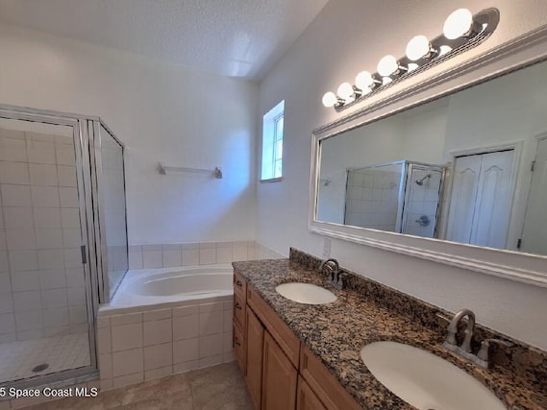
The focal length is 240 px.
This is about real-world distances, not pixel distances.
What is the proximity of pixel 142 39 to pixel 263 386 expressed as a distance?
2782mm

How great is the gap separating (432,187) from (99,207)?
6.67ft

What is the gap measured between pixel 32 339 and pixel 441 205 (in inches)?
128

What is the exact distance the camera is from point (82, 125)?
1.59 meters

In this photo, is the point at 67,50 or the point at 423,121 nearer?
the point at 423,121

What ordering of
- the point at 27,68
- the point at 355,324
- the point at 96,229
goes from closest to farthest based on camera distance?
the point at 355,324 < the point at 96,229 < the point at 27,68

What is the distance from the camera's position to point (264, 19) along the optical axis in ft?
5.81

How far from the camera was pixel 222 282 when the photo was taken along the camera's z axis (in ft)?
8.76

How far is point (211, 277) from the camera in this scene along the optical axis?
2.65m

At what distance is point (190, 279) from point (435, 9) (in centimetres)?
278

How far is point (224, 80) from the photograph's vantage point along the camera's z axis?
2.68 meters

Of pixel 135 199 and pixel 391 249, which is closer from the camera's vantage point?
pixel 391 249

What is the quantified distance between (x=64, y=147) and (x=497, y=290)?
285 cm

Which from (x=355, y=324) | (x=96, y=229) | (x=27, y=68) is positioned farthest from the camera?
(x=27, y=68)

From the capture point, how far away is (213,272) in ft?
8.77

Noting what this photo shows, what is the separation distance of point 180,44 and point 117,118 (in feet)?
3.05

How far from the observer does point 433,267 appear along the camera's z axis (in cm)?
96

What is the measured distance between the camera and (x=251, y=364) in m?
1.47

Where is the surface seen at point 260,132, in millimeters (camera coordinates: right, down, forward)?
(-160, -867, 2799)

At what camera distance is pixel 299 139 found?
1.96 metres

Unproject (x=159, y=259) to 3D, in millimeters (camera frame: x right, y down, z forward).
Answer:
(-1239, 593, 2573)

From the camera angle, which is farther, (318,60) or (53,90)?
(53,90)

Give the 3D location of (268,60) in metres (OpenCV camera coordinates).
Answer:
(-0.05, -1.43, 2.32)
